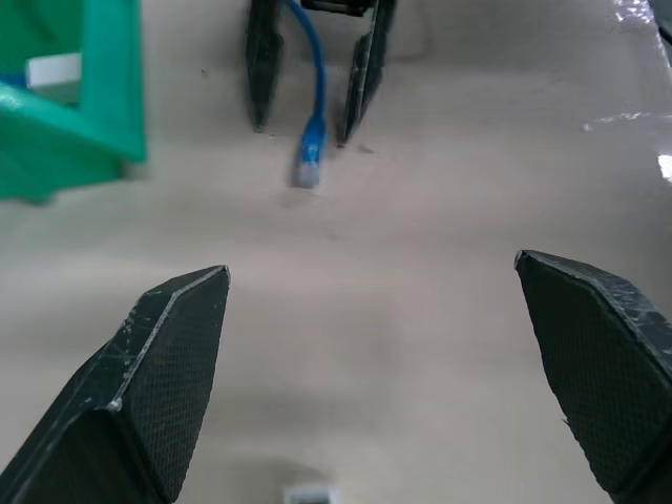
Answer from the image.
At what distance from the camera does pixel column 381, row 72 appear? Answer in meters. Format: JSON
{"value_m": 0.209}

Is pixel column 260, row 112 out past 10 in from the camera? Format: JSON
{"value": false}

